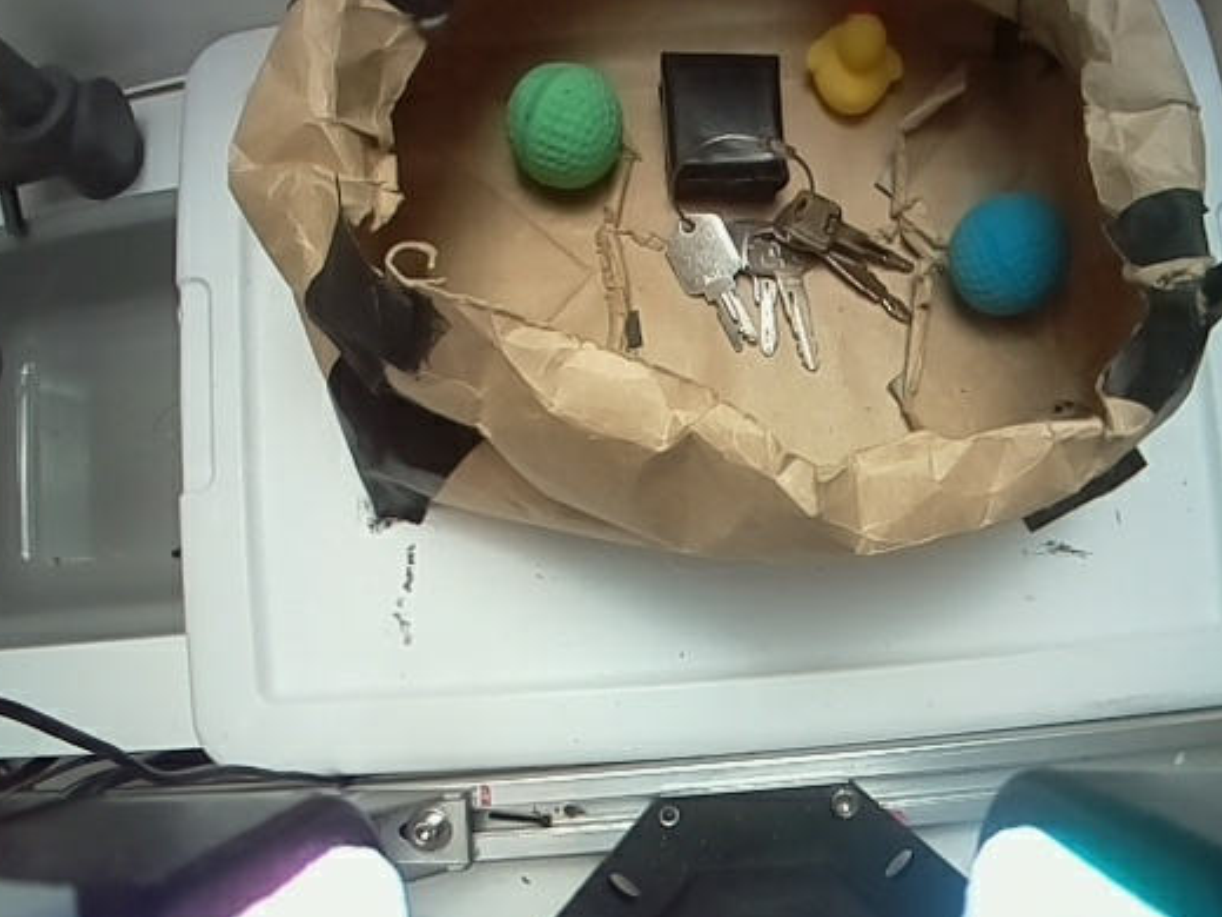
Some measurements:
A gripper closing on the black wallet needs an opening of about four centimetres.
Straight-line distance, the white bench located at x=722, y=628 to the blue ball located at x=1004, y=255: sixteen centimetres.
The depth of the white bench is twenty-eight centimetres.
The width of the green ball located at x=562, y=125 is four centimetres.
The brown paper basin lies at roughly eighteen centimetres from the camera.
